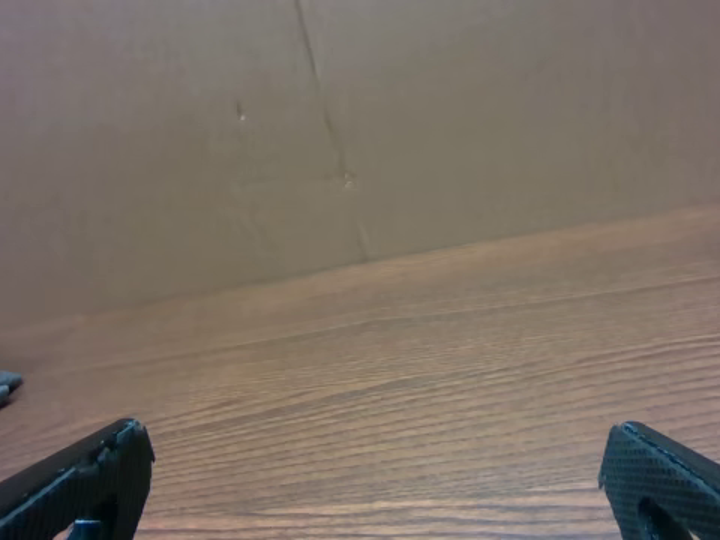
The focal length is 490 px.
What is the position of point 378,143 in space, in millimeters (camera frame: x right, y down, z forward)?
(23, -151, 580)

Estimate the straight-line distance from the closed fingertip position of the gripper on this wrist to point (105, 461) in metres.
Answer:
0.047

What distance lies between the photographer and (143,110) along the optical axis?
1.948ft

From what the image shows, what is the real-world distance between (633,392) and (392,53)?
1.355 feet

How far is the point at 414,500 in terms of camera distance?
306 millimetres

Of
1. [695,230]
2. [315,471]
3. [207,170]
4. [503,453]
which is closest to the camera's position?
[503,453]

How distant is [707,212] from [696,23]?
8.06 inches

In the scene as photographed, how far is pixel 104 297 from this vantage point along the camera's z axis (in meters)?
0.728

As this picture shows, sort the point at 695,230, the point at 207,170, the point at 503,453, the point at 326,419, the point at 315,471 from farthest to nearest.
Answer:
the point at 207,170 → the point at 695,230 → the point at 326,419 → the point at 315,471 → the point at 503,453

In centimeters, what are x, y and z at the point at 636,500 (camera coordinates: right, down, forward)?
(4.8, 4.0, 8.3)

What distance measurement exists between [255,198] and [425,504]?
441 mm

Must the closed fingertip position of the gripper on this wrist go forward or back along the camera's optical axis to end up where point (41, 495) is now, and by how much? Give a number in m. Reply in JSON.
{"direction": "back", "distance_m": 0.028}

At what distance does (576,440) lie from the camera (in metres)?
0.313

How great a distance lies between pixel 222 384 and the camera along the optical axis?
0.479 metres

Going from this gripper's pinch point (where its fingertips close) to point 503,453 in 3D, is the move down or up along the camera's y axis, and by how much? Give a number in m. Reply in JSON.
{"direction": "down", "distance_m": 0.087}

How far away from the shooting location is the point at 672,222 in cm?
54.3

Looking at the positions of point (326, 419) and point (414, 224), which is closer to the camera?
point (326, 419)

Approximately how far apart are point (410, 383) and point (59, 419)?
36.2cm

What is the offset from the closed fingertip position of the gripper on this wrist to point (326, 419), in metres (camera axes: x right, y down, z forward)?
(-0.030, 0.087, 0.302)

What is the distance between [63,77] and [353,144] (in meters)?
0.355

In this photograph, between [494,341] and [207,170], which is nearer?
[494,341]

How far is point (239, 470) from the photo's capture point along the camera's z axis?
1.211 ft

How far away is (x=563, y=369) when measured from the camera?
37.6 centimetres

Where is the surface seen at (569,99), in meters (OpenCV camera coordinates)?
(0.234, -0.190, 0.532)

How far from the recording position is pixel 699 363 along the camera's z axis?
0.344m

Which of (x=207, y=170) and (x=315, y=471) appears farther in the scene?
(x=207, y=170)

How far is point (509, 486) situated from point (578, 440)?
5.8cm
